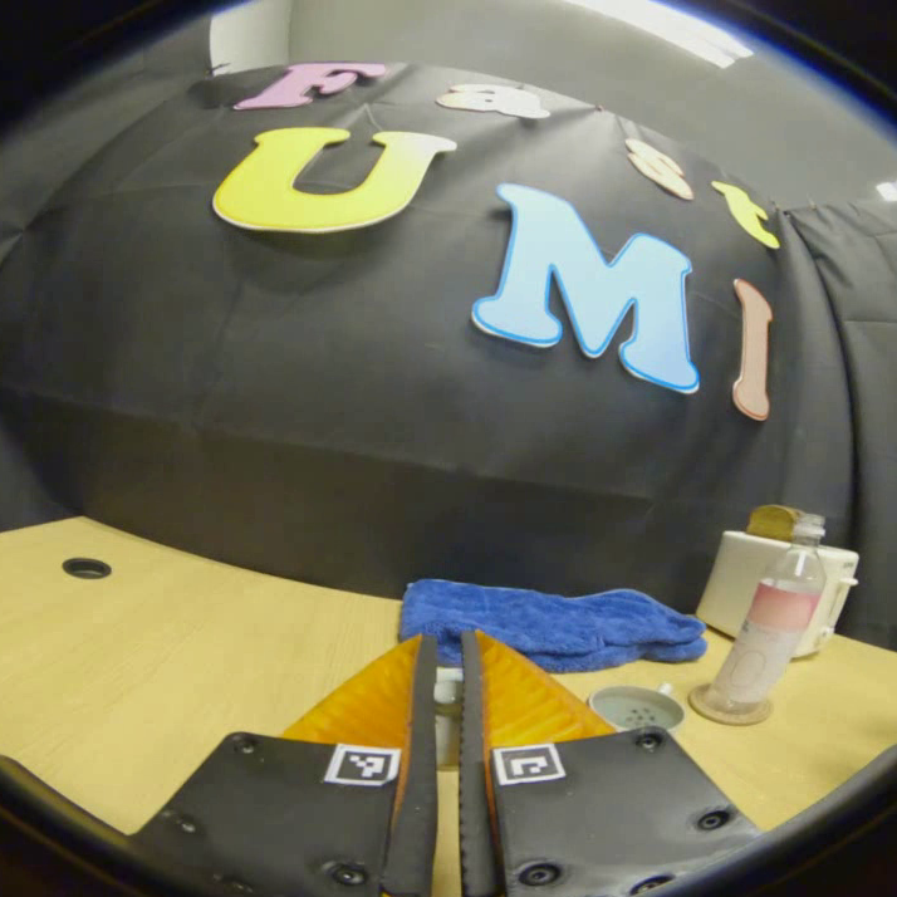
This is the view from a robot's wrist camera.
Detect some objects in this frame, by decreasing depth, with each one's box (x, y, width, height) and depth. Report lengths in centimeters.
- blue letter M: [472, 183, 228, 210]; 51.1 cm
- white toaster: [696, 531, 163, 127]; 45.7 cm
- yellow letter U: [212, 127, 244, 105]; 42.1 cm
- blue towel: [400, 579, 306, 93]; 39.3 cm

